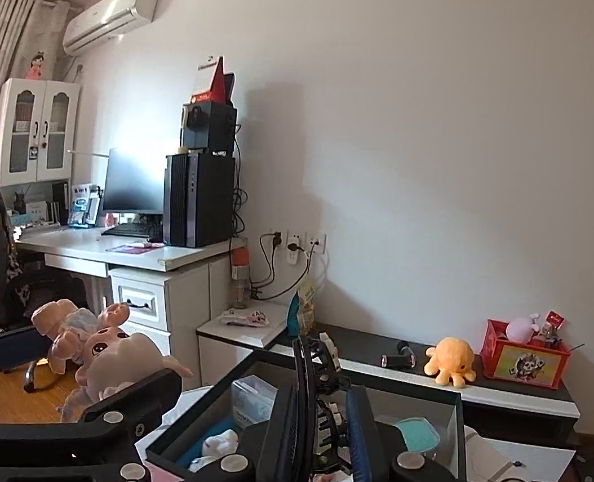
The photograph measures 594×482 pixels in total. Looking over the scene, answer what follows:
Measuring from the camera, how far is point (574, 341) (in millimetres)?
1096

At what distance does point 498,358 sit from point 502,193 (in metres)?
0.633

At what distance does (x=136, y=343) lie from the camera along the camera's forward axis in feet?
0.434

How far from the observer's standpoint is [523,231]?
116.6 centimetres

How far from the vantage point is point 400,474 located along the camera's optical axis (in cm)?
6.2

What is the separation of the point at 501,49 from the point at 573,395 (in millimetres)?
1564

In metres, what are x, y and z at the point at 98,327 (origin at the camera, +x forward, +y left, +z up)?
(0.143, 0.095, -0.036)

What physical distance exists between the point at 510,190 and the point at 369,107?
2.125 ft

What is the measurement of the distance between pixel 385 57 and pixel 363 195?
62.1 cm

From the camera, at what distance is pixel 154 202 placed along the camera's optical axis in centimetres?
156.0

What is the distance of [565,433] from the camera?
0.810 meters

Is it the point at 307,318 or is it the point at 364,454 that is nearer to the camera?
the point at 364,454

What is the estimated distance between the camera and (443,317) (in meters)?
1.301

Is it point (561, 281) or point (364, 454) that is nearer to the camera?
point (364, 454)

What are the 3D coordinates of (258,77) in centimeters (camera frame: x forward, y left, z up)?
(150.1, 18.6, 77.3)

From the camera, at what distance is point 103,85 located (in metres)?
1.878

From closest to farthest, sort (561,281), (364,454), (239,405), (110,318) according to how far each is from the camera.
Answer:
(364,454), (110,318), (239,405), (561,281)

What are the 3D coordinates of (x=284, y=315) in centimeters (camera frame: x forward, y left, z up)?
(140.8, 5.1, -30.6)

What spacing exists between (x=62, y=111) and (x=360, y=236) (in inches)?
84.81

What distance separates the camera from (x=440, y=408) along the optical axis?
14.51 inches

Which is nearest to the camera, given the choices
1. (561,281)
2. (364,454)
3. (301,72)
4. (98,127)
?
(364,454)

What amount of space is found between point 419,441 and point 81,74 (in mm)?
2804

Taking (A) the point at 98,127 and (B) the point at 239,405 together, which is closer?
(B) the point at 239,405
